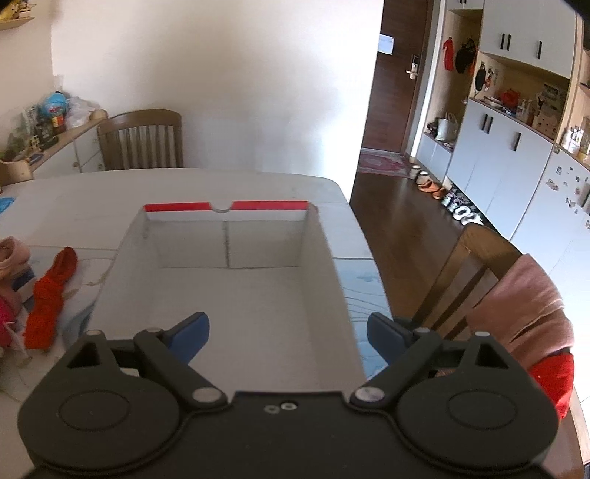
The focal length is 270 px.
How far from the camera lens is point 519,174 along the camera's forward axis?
4.556ft

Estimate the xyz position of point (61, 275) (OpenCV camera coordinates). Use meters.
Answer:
(-0.351, 0.049, 0.307)

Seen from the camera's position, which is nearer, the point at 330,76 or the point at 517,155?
the point at 330,76

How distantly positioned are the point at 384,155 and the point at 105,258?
120.01 inches

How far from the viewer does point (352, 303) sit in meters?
0.36

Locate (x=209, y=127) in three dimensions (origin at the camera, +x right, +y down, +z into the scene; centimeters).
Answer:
(-40.1, -53.9, 120.8)

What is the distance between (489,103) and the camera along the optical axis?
171.9 cm

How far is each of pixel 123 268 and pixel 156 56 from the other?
1204mm

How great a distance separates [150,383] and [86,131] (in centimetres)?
136.2

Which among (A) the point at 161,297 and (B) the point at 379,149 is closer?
(A) the point at 161,297

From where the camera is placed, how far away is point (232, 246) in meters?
0.36

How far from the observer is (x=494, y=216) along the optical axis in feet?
5.51

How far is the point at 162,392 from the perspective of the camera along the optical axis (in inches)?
2.01

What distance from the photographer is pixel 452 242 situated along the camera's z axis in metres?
1.80

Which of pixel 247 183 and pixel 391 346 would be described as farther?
pixel 247 183

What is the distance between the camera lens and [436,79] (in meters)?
2.28

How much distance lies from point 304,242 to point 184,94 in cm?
113.4

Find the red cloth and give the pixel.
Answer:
[47,295]
